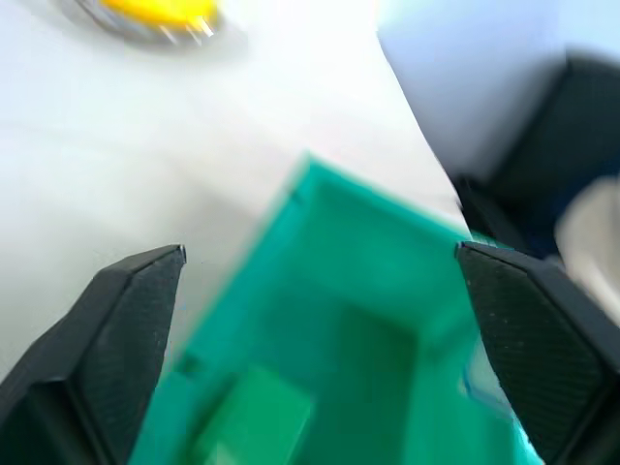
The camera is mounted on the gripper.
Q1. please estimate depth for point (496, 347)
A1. 8.2 cm

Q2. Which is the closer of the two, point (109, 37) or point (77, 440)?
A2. point (77, 440)

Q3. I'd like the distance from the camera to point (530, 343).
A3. 7.1 cm

